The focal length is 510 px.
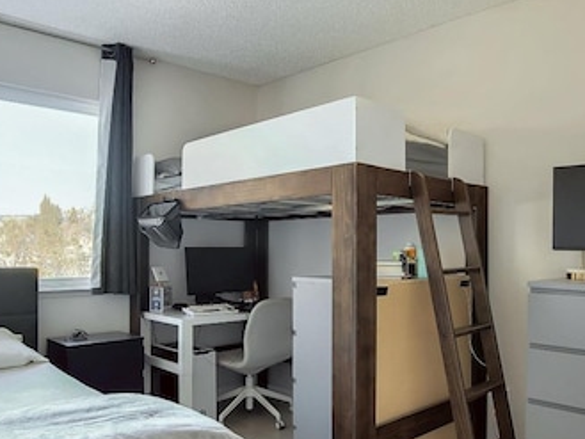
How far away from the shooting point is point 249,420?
3710mm

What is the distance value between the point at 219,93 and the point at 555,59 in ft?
8.88

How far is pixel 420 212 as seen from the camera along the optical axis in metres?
2.49

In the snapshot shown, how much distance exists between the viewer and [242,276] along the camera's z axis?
4304 mm

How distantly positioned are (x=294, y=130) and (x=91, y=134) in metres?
1.95

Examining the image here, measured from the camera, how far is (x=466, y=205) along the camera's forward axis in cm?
270

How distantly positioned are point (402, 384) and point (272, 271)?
2.17 m

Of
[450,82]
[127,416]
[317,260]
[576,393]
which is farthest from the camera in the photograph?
[317,260]

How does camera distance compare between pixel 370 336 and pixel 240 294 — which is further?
pixel 240 294

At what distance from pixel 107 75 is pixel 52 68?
351mm

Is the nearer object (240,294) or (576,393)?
(576,393)

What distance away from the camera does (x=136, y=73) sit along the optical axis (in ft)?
13.2

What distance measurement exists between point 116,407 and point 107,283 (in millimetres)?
1949

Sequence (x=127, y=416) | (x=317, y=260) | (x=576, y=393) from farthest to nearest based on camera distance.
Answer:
1. (x=317, y=260)
2. (x=576, y=393)
3. (x=127, y=416)

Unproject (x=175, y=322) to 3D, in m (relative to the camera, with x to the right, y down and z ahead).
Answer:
(-0.79, 0.71, 3.45)

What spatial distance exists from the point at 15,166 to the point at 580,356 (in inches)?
138

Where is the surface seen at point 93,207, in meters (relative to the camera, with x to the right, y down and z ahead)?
(-1.45, -0.08, 3.79)

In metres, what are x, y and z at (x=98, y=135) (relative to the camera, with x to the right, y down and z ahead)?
(-1.40, -0.60, 3.78)

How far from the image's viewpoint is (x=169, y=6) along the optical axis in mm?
3165

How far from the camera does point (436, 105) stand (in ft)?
11.0

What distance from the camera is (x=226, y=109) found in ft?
14.9

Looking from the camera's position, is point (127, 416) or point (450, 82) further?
point (450, 82)

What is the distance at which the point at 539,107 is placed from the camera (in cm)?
286
